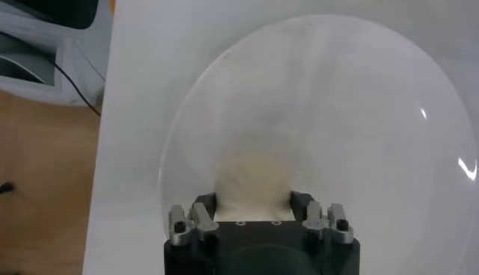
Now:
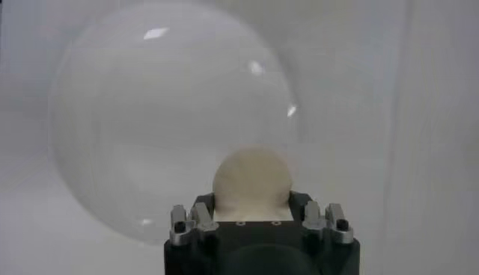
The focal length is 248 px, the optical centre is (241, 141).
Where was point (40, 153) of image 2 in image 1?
[143, 218]
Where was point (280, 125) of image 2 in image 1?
[444, 187]
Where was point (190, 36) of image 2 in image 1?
[335, 66]
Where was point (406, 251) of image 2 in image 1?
out of view
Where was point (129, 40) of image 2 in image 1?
[259, 73]
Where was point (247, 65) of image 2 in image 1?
[407, 103]
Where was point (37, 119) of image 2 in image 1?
[142, 175]
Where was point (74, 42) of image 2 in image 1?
[190, 77]
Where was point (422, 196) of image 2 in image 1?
out of view
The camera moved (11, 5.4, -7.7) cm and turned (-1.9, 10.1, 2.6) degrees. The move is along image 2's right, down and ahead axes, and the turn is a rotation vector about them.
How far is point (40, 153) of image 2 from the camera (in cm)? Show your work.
Same point in image 1: (143, 218)
Lens distortion: small
Corrected for the turn = (143, 218) rotated by (1.9, -10.1, -2.6) degrees = (93, 221)
Parallax in y = 221 - 153 = 68 px
Pixels from centre = 221 - 141 = 80 px
Depth = (focal length * move down - pixels from centre * move ahead) / parallax = (248 * 5.4 - 80 * (-7.7)) / 68 = (1339.2 - (-616)) / 68 = 1955.2 / 68 = 28.8 cm
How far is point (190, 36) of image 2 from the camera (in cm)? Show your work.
Same point in image 1: (335, 66)
Lens distortion: small
Corrected for the turn = (335, 66) rotated by (1.9, -10.1, -2.6) degrees = (285, 58)
Parallax in x = 285 - 190 = 95 px
Pixels from centre = 285 - 241 = 44 px
Depth = (focal length * move right - pixels from centre * move ahead) / parallax = (248 * 11 - 44 * (-7.7)) / 95 = (2728 - (-338.8)) / 95 = 3066.8 / 95 = 32.3 cm
